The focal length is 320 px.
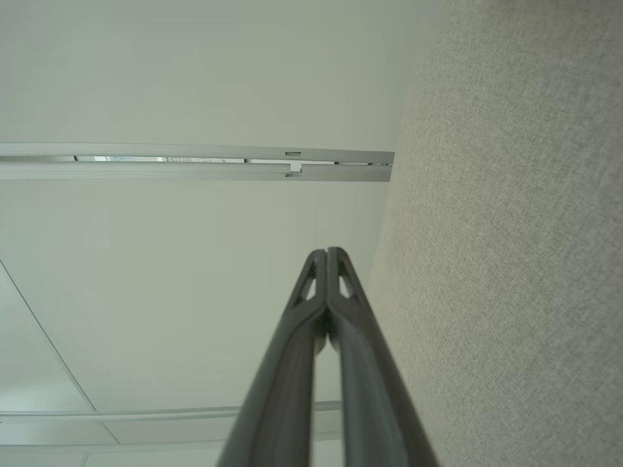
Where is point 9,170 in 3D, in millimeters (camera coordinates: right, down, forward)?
(-601, -125, 629)

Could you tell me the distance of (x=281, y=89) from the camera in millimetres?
616

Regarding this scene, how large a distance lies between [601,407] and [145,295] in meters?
0.90

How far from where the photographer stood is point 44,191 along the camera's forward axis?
0.66 m

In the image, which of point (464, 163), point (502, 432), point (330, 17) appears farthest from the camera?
point (330, 17)

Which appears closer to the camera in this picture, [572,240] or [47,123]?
[572,240]

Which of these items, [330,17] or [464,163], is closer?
[464,163]

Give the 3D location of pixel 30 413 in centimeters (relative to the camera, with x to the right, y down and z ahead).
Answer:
(-94.4, 60.7, 105.6)

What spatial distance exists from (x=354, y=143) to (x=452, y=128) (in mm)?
472

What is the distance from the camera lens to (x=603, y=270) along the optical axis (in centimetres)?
12.5

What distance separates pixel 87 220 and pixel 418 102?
2.371ft

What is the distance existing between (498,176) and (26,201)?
2.819ft

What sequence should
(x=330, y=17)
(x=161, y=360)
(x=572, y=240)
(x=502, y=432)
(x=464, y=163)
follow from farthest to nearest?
(x=161, y=360) > (x=330, y=17) > (x=464, y=163) > (x=502, y=432) > (x=572, y=240)

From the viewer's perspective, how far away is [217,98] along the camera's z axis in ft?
1.99

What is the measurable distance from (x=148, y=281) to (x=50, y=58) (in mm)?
505

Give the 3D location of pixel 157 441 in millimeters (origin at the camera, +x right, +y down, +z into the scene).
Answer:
(-608, 825, 1262)

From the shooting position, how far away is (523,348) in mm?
168

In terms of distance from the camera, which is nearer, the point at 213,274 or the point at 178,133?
the point at 178,133

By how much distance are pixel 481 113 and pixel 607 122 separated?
0.293 ft

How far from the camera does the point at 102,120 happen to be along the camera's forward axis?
1.979 ft

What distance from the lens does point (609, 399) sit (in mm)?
123

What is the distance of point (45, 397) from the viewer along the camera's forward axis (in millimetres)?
1029

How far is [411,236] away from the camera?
318mm
